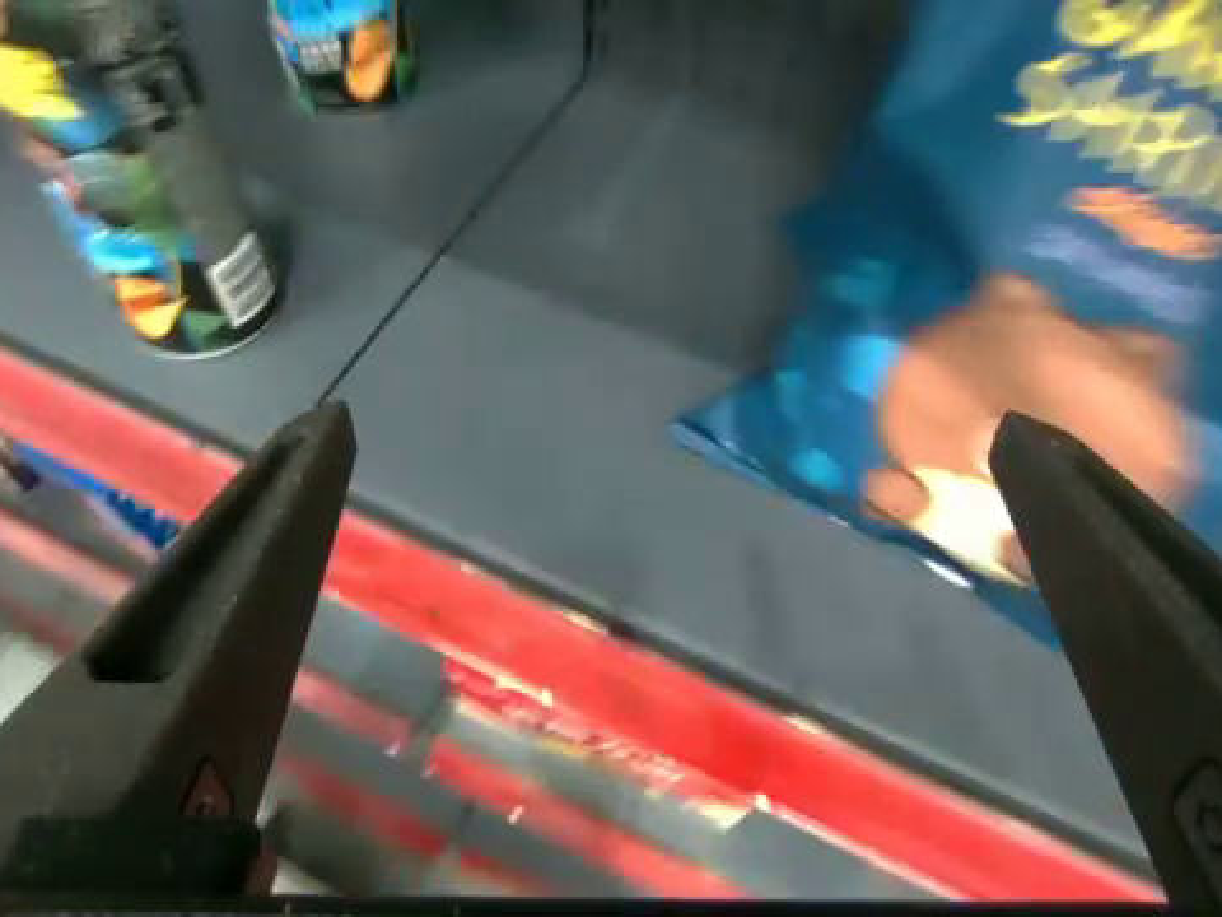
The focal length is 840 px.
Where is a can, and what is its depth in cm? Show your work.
Position in the image: (344, 42)
Endpoints: (281, 56), (413, 56)
Size in the image = 413 - 281 = 132 px
Actual size ≈ 5.8 cm
Distance from the camera = focal length × actual size / size in the image = 840 × 5.8 / 132 = 36.9 cm
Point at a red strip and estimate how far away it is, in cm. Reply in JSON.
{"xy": [925, 831], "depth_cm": 27.1}
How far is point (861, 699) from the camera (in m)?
0.271
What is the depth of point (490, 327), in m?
0.336
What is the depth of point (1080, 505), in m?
0.100
